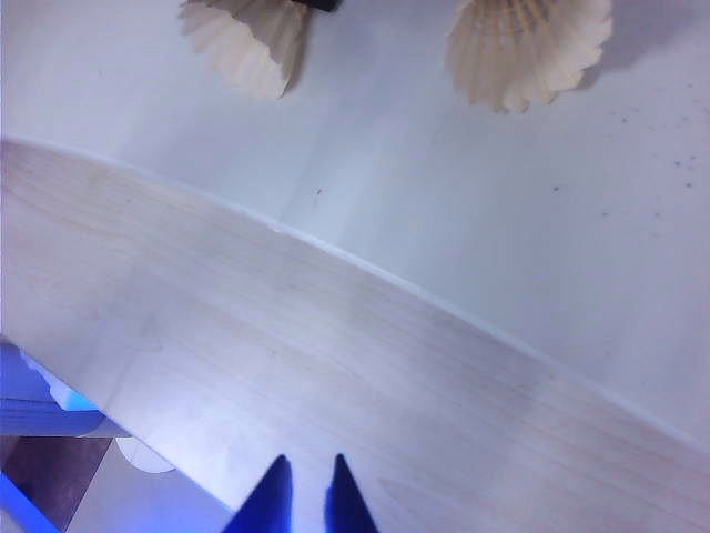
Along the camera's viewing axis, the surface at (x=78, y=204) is 412 mm out.
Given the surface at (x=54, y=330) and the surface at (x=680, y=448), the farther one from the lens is the surface at (x=54, y=330).
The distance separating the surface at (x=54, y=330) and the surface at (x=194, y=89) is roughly 216 mm.
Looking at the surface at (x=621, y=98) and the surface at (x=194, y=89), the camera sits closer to the surface at (x=621, y=98).
